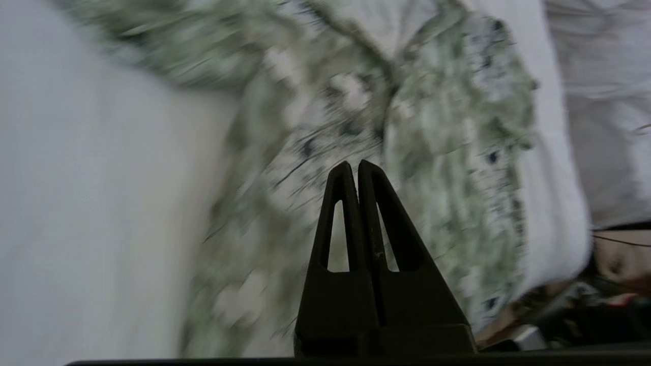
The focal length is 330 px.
Input: Along the viewing direction, how far away is point (107,90)?
Output: 10.3 inches
Input: What depth does the camera see point (27,150) at?
Output: 9.1 inches
Input: Point (594,201) and point (414,187): which is further from the camera?
Output: point (594,201)
Input: If you measured straight from point (414,187) to point (611,24) with a ruler, what would you get?
Output: 36.6 inches
Input: Depth ordering question: point (459,283) in front of point (611,24) relative to the camera? (yes/no)
Output: yes
Input: What's the range from the camera to point (601,175)?
Output: 40.2 inches
